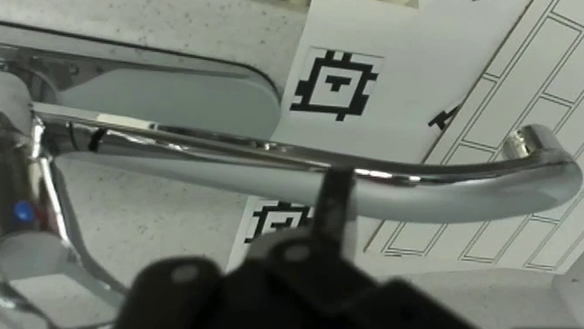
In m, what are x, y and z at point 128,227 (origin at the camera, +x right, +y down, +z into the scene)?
(-0.090, 0.035, 0.387)

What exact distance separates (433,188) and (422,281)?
28.8 cm

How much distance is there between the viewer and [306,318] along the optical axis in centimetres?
10.9

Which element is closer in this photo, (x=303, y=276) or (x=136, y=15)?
(x=303, y=276)

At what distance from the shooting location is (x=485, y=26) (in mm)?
355

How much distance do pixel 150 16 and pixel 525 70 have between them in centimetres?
22.4

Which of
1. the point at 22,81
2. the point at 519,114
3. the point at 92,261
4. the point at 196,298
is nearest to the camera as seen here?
the point at 196,298

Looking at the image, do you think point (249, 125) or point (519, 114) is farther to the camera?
point (519, 114)

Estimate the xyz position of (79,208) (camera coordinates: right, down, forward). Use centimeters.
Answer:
(-11.1, 2.2, 37.0)

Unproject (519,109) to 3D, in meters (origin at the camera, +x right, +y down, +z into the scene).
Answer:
(0.149, -0.035, 0.403)

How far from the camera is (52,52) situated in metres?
0.294

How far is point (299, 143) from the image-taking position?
1.238ft

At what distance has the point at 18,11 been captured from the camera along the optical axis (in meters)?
0.291

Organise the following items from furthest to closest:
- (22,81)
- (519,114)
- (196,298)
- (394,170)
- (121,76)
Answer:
(519,114)
(121,76)
(22,81)
(394,170)
(196,298)

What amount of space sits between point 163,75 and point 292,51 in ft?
0.214

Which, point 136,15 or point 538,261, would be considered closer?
point 136,15

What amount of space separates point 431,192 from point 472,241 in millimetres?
275

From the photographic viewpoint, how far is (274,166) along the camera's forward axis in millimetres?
252

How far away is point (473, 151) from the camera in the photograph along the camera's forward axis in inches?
16.50

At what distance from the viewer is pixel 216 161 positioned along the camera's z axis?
0.842 feet

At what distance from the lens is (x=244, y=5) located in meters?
0.312

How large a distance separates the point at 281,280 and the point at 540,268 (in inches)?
19.17
